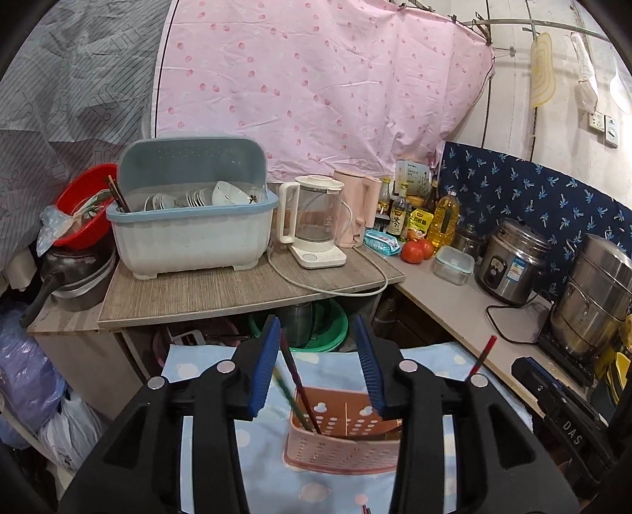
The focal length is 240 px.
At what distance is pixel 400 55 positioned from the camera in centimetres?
73.2

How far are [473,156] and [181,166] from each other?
120.8 centimetres

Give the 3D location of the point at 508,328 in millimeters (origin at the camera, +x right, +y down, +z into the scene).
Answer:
(574, 214, 537)

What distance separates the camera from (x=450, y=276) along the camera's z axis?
0.740 m

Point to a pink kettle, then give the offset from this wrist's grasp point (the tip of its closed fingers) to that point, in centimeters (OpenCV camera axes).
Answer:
[354, 214], offset (11.8, -16.8, 61.9)

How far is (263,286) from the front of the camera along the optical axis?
552mm

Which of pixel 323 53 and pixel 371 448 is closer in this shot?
pixel 371 448

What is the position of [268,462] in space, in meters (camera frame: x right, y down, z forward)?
(-0.069, 0.294, 0.250)

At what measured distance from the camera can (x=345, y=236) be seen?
783 mm

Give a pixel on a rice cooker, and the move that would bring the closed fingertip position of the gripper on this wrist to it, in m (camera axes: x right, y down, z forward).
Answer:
[510,261], offset (0.632, -0.019, 0.479)

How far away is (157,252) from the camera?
0.447m

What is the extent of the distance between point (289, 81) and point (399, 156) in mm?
641

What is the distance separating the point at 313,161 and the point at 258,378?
32.45 inches

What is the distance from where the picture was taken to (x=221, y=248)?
1.702 feet

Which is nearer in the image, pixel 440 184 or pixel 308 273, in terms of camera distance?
pixel 308 273

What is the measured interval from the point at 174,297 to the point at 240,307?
150mm

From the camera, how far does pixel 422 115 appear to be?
0.894 meters

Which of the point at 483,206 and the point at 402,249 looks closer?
the point at 402,249

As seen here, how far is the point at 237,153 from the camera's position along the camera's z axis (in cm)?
58.3

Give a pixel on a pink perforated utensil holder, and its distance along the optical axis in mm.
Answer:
(342,431), 281 mm

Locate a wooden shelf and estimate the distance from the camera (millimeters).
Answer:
(237,289), 523 millimeters

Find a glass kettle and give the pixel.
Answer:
(312,225)

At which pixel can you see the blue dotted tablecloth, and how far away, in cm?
[262, 461], 24.9 cm
